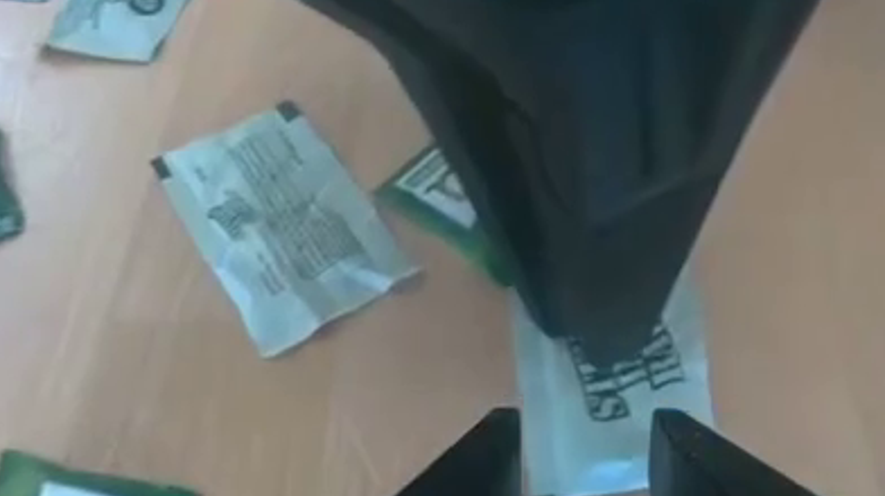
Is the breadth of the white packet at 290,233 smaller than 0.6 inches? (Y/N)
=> N.
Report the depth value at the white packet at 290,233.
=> 6.0 inches.
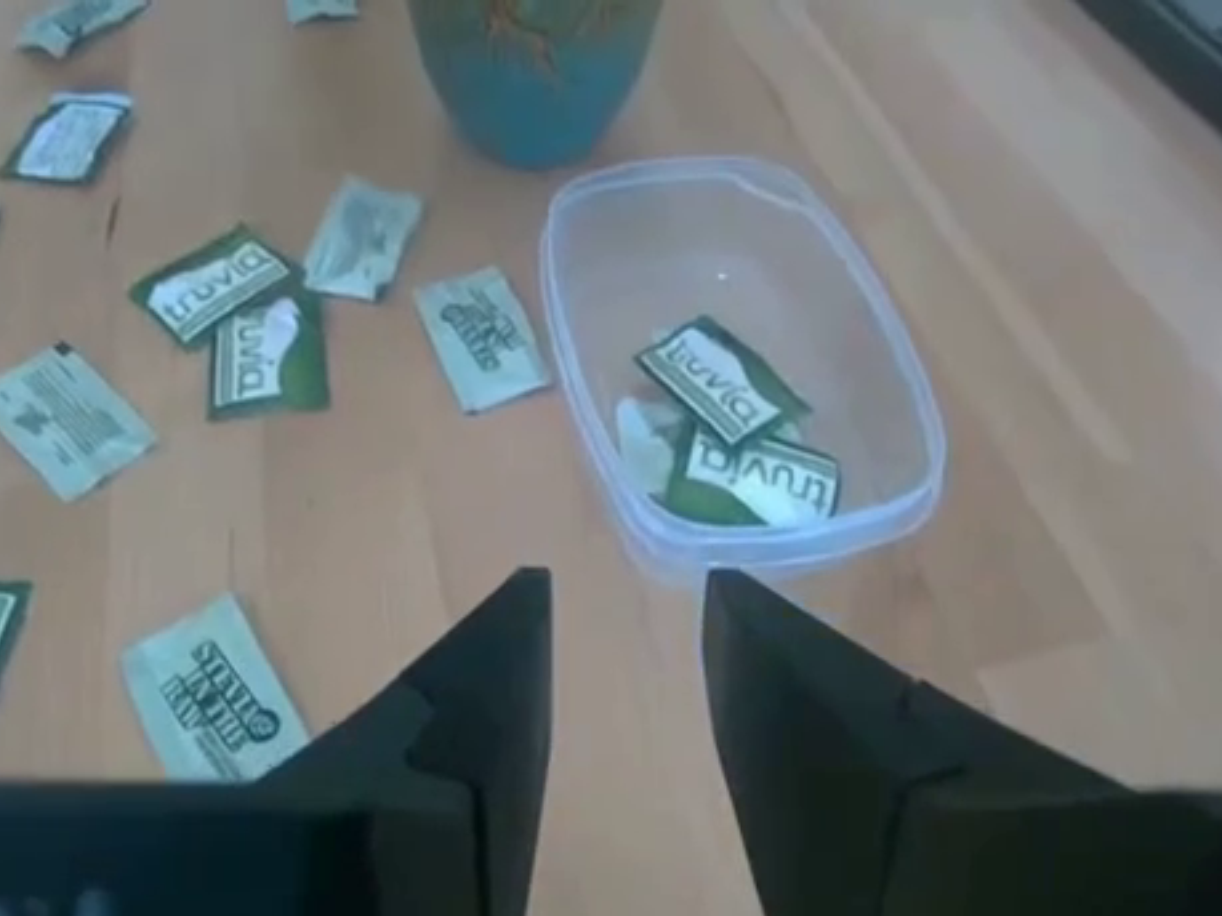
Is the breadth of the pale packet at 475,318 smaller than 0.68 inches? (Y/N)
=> N.
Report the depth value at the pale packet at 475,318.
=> 12.1 inches.
